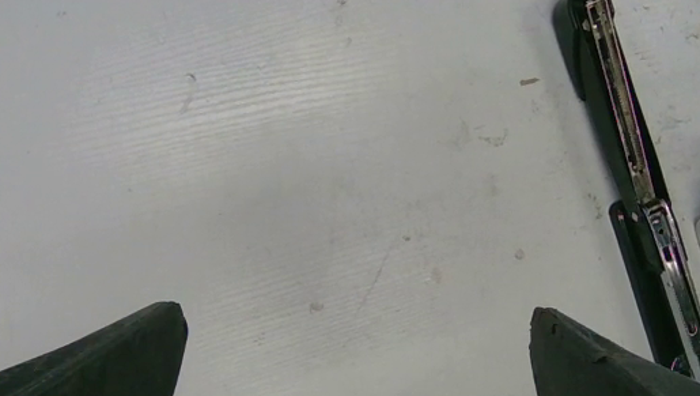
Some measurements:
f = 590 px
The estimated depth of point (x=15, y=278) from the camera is 13.5 in.
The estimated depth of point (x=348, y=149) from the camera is 14.2 in.
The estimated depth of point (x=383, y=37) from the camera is 14.1 in.
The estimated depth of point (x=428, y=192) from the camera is 14.6 in.
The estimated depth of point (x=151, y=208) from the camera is 13.8 in.
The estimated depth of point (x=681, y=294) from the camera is 14.5 in.
